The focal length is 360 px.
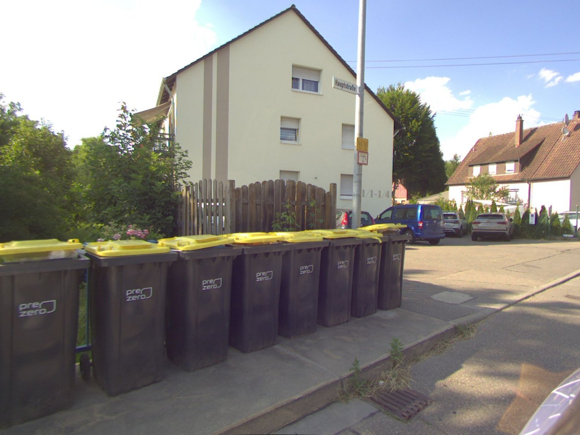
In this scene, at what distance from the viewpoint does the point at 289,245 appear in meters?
3.61

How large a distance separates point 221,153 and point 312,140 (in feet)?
16.2

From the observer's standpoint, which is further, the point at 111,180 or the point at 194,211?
the point at 111,180

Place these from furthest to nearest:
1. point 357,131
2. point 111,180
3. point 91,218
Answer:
point 91,218
point 111,180
point 357,131

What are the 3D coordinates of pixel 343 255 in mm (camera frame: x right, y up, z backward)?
(631, -429, -4279)

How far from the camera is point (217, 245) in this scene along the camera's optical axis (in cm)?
313

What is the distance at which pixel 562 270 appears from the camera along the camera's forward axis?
9174mm

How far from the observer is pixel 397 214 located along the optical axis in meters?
17.8

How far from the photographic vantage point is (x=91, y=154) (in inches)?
335

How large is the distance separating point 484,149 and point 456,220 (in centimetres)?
2323

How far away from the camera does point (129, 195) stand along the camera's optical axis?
257 inches

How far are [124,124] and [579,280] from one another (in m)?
10.6

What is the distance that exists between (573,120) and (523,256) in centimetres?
3091

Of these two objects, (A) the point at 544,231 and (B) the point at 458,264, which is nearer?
(B) the point at 458,264

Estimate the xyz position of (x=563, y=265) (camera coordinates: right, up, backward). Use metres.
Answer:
(7.24, -1.21, -9.85)

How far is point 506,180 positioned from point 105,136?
121ft

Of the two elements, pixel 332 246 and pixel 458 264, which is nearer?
pixel 332 246

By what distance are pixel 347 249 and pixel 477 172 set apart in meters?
40.1

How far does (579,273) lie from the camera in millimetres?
8994

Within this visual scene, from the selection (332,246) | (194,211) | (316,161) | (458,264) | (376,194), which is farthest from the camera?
(376,194)

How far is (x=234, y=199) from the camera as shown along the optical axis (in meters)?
4.98

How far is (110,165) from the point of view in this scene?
8.79 metres

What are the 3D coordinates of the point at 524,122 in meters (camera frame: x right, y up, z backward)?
(23.33, 9.12, -36.75)
